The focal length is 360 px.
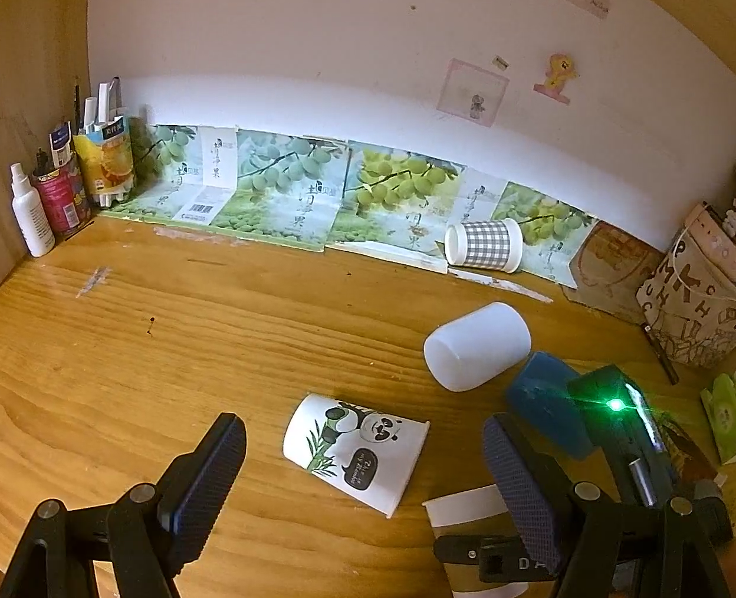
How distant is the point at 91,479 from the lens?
19.2 cm

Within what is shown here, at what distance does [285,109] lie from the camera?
1.312 ft

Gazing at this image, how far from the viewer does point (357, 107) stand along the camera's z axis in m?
0.39

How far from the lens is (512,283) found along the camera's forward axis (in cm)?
45.1

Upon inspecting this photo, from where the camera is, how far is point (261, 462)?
0.24m

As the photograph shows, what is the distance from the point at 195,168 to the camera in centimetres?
46.6

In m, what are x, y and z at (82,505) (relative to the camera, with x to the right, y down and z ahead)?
(-0.217, 0.152, 0.175)

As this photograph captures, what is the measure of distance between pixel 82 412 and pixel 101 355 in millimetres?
61

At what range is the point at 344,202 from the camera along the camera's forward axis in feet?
1.60

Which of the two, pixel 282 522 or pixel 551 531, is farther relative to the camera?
pixel 282 522

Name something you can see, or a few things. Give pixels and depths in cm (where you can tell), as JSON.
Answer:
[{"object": "spray bottle", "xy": [30, 210]}, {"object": "blue cup", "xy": [546, 400], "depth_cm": 27.5}, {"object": "wooden table", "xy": [154, 351], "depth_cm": 28.6}, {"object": "white plastic cup", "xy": [475, 345], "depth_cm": 29.5}, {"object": "tissue pack", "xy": [732, 417]}, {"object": "panda paper cup", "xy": [354, 453], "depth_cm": 20.4}]

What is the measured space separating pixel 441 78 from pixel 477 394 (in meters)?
0.34

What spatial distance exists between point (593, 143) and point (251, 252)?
0.45m

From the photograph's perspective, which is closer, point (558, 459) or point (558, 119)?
point (558, 459)

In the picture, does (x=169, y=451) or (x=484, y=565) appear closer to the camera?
(x=484, y=565)

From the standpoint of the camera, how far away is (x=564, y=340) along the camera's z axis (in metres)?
0.40

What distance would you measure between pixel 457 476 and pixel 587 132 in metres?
0.42

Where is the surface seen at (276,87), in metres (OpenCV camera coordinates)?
(-0.109, -0.261, 0.381)
